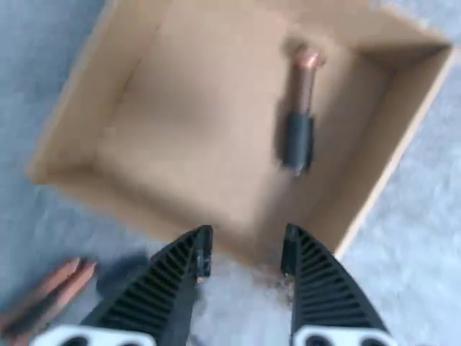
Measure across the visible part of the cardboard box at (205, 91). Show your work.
True size ~ 15.1 cm
Edge pixels: (89, 38), (388, 176)
Apparent size = sqrt((388 - 89)**2 + (176 - 38)**2) = 329 px
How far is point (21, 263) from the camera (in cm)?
20.4
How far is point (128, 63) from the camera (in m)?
0.184
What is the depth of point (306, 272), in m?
0.096
